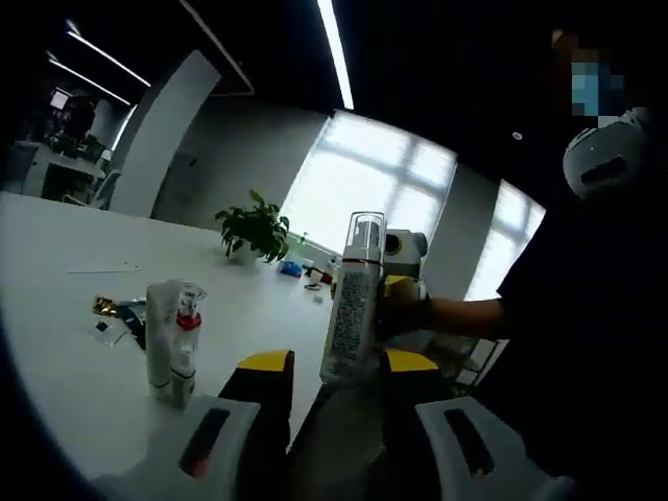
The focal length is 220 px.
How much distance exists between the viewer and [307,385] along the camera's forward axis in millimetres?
393

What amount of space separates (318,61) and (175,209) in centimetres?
302.0

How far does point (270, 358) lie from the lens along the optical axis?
0.298 feet

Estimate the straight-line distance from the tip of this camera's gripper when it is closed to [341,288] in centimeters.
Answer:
3.1

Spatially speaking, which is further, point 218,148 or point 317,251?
point 218,148

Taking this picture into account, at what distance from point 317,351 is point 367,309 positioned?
0.501 meters

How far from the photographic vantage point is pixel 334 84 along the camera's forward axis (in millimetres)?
2286

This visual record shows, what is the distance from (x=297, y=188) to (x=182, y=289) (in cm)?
257.2

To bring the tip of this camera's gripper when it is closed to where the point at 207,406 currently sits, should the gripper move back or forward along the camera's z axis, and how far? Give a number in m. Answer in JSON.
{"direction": "back", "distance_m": 0.077}

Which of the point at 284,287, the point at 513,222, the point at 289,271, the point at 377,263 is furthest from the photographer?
the point at 513,222

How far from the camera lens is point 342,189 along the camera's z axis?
255.5cm

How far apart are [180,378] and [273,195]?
2640 mm

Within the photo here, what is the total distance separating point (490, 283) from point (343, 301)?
9.128 ft

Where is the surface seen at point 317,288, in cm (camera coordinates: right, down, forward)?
(-11.8, 22.3, 126.2)

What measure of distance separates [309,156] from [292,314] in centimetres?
234.4

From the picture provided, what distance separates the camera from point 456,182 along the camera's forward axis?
7.600ft

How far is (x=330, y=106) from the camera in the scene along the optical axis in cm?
258.5

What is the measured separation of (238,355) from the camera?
38.9 cm

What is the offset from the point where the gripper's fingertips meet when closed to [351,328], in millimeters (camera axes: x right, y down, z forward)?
(10, -3, 4)

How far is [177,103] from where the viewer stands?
177.8cm

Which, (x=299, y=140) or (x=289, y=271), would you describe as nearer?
(x=289, y=271)

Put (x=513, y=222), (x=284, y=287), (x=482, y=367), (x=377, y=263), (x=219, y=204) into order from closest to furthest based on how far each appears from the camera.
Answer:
(x=377, y=263) → (x=284, y=287) → (x=482, y=367) → (x=513, y=222) → (x=219, y=204)

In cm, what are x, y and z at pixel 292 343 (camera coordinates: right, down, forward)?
(-12.2, 25.1, 54.5)

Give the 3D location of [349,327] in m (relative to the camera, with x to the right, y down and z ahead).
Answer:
(0.007, 0.047, 0.129)

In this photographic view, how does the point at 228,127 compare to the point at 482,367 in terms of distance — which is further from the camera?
the point at 228,127

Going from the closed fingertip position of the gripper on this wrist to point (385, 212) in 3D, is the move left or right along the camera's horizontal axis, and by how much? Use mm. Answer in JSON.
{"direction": "right", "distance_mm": 547}

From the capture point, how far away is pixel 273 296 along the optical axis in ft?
2.708
